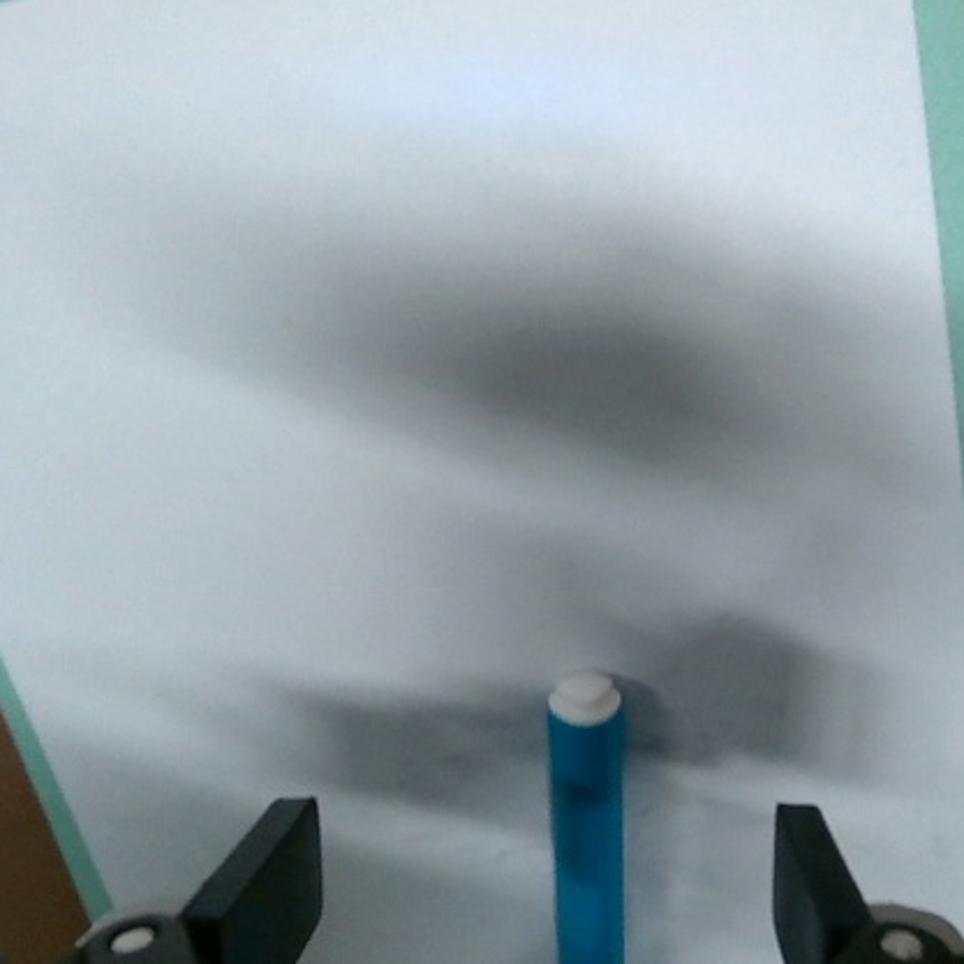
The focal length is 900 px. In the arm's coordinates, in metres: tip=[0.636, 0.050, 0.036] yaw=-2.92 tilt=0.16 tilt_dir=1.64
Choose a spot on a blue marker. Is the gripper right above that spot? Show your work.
Blue marker: at (588, 858)
Going straight down, the gripper lands at: (563, 763)
Error right in the image ≈ 0.005 m
Error up in the image ≈ -0.024 m
Image right, in the arm's axes = (cos(yaw), sin(yaw)) = (cos(-2.92), sin(-2.92)) = (-0.976, -0.220)
Image up, in the arm's axes = (-sin(yaw), cos(yaw)) = (0.220, -0.976)
Move = error right · image right + error up · image up = 0.005 · (-0.976, -0.220) + (-0.024) · (0.220, -0.976) = (-0.010, 0.022) m
Goal = tip + move = (0.636, 0.050) + (-0.010, 0.022) = (0.626, 0.072) m
Distance to move = √((-0.010)² + 0.022²) = 0.024 m
Lined up (within 0.02 m)? 0.024 ≥ 0.02, so no
